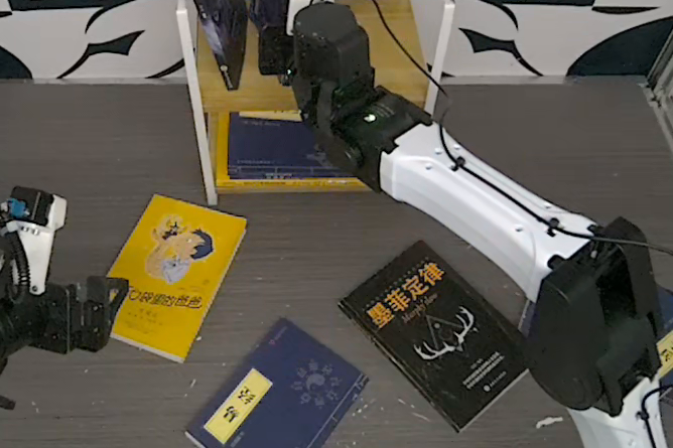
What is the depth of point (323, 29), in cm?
67.5
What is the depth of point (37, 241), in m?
0.698
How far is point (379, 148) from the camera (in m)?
0.665
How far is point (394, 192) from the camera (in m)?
0.677
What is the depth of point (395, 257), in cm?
100.8
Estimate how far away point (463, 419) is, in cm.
87.7
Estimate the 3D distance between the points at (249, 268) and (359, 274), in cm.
14.6
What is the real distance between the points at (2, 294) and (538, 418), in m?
0.615
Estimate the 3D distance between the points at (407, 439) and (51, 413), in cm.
41.6
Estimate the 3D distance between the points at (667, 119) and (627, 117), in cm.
7.6
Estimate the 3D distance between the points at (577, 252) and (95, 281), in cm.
41.3
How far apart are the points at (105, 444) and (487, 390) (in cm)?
44.9
